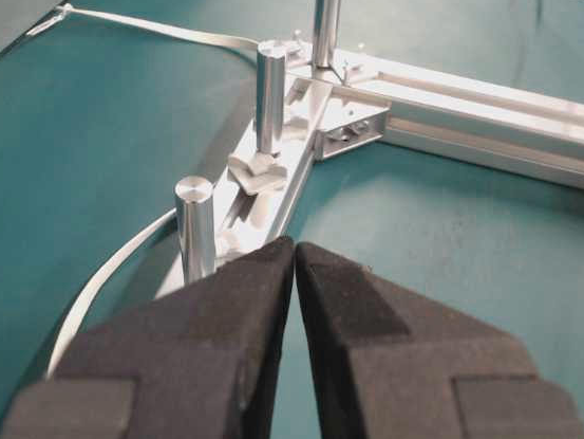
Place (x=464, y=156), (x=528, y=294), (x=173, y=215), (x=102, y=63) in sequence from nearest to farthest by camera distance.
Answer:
(x=528, y=294) → (x=173, y=215) → (x=464, y=156) → (x=102, y=63)

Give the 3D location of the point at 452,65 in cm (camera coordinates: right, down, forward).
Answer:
(10.0, -9.6, 42.0)

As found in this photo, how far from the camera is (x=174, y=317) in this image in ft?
0.26

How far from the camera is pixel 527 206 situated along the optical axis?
0.34 metres

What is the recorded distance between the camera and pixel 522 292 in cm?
12.0

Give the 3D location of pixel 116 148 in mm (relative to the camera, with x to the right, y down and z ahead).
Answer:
(-91, -37, 348)

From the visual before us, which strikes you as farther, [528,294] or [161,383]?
[528,294]

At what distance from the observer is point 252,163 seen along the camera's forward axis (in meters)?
0.29

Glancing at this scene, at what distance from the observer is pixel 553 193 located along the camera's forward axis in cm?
34.4

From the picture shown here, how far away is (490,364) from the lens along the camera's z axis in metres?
0.07

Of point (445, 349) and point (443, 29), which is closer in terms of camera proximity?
point (445, 349)

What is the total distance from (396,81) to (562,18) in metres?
0.19

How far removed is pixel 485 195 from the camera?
1.114 feet

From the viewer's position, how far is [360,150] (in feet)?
1.17

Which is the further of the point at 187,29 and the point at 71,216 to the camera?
the point at 187,29

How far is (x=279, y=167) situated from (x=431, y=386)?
23.3cm

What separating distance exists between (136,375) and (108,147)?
11.77 inches

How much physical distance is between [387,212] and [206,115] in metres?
0.12

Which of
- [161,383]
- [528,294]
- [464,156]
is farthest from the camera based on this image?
[464,156]

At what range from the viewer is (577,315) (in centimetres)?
10.7

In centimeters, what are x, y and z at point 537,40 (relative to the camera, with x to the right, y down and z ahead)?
(16.2, -11.8, 44.8)

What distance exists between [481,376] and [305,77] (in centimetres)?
30.3

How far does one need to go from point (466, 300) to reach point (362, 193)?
0.647 ft
